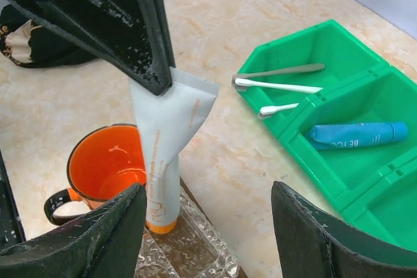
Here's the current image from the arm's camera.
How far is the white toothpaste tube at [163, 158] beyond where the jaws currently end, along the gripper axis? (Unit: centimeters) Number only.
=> 3.6
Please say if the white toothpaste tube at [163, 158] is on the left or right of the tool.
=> left
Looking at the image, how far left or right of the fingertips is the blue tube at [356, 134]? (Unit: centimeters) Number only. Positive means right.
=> +18.9
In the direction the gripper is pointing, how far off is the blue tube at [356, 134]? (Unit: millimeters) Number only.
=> 204
